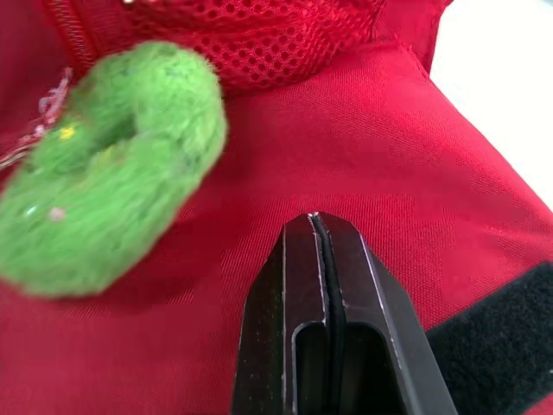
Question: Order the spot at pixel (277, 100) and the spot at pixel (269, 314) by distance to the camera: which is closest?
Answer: Of the spot at pixel (277, 100) and the spot at pixel (269, 314), the one in front from the camera's view is the spot at pixel (269, 314).

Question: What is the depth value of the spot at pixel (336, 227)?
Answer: Looking through the camera, the spot at pixel (336, 227) is about 80 millimeters away.

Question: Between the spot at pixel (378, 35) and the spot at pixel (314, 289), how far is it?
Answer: Between the spot at pixel (314, 289) and the spot at pixel (378, 35), the distance is 119 millimeters.

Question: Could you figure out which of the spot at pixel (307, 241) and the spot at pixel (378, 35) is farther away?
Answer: In this photo, of the spot at pixel (307, 241) and the spot at pixel (378, 35), the more distant one is the spot at pixel (378, 35).

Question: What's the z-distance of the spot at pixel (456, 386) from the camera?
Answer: Looking through the camera, the spot at pixel (456, 386) is about 76 millimeters away.

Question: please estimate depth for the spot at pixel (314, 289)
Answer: Seen from the camera, the spot at pixel (314, 289) lies at a depth of 63 millimeters.

